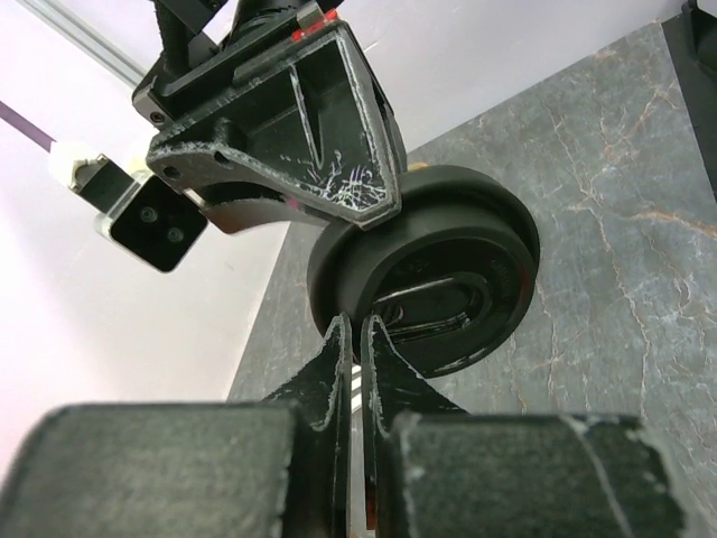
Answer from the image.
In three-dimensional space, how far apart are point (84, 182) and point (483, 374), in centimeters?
About 36.0cm.

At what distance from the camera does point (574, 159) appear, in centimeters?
About 48.6cm.

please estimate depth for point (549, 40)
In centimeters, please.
About 57.9cm.

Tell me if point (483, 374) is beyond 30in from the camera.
No.

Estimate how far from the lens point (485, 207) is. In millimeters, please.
About 139mm.

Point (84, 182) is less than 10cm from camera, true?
No.

